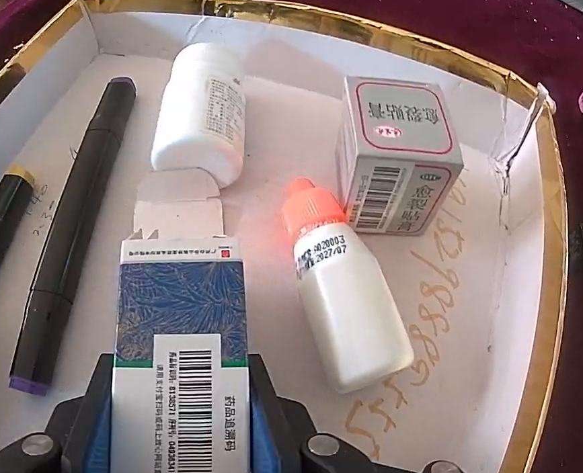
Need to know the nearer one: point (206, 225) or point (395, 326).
Point (395, 326)

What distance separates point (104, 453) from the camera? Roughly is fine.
8 cm

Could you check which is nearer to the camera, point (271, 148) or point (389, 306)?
Point (389, 306)

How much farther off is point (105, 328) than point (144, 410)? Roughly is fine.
4 cm

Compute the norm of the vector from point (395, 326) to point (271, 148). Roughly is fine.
9 cm

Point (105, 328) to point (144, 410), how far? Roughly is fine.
5 cm

